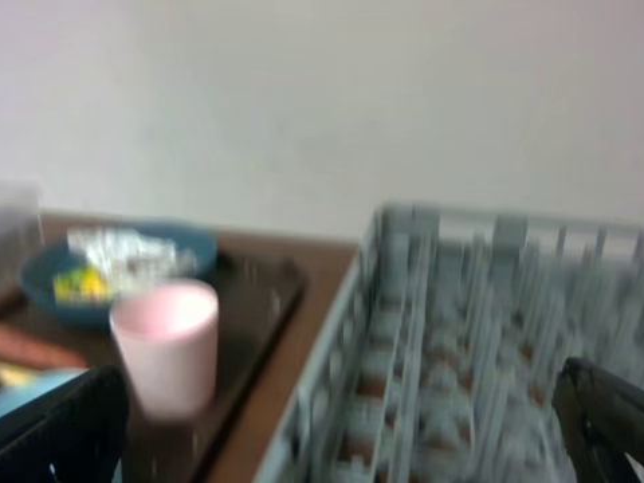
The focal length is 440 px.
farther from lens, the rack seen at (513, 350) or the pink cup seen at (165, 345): rack
